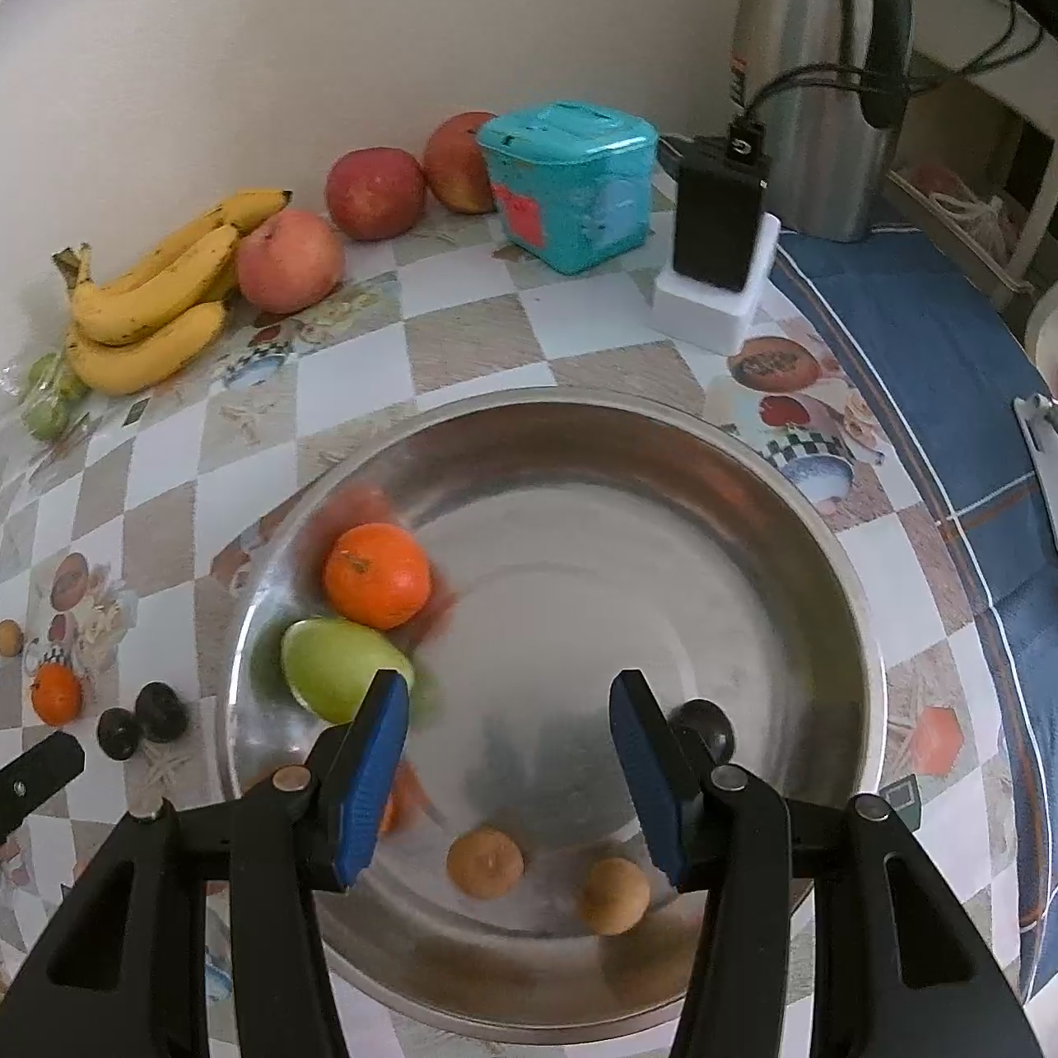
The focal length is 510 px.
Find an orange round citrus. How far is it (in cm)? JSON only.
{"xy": [376, 569], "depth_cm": 17.5}
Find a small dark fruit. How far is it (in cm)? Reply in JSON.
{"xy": [161, 714], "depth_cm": 18.3}
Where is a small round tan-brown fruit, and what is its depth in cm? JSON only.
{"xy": [487, 863], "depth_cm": 14.4}
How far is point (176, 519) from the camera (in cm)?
24.2
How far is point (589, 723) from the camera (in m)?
0.174
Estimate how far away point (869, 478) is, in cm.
18.7
